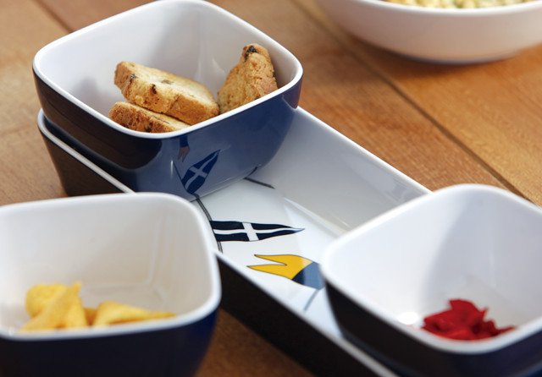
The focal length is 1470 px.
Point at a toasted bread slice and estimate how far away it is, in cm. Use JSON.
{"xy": [165, 92], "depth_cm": 64.9}
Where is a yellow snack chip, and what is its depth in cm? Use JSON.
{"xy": [124, 314], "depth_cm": 51.9}
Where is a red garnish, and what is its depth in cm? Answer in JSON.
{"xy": [462, 322], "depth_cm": 54.2}
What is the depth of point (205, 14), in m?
0.712
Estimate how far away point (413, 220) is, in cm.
55.8
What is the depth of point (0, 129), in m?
0.715
